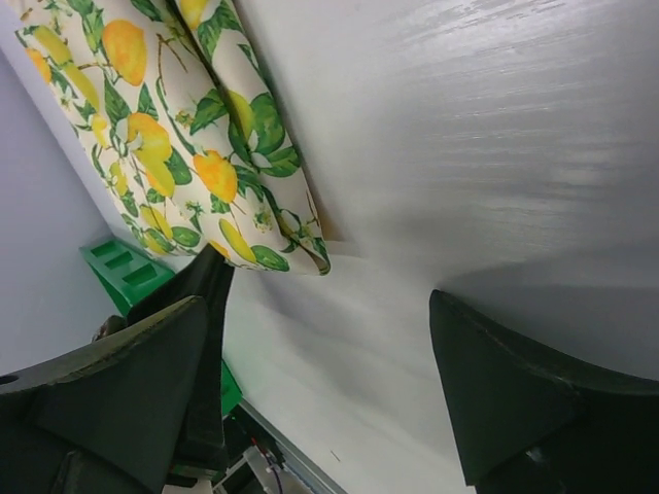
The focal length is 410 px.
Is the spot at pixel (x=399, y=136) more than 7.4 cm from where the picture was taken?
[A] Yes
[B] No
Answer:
A
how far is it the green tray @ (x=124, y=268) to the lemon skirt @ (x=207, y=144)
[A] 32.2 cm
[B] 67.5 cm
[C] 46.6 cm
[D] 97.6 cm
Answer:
C
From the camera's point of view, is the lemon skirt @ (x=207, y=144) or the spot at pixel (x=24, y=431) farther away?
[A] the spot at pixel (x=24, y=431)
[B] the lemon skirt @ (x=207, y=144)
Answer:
B
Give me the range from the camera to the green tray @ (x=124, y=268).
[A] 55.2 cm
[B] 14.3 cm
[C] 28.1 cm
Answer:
A
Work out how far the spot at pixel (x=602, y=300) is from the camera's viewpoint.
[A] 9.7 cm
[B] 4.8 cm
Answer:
A
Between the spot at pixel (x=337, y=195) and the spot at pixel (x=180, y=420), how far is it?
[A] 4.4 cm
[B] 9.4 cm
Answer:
B
